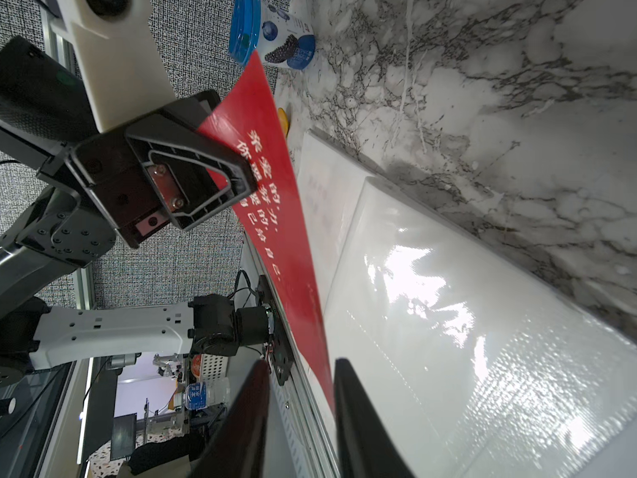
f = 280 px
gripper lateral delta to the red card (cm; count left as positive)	2.3
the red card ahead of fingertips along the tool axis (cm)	4.5
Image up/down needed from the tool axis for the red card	up
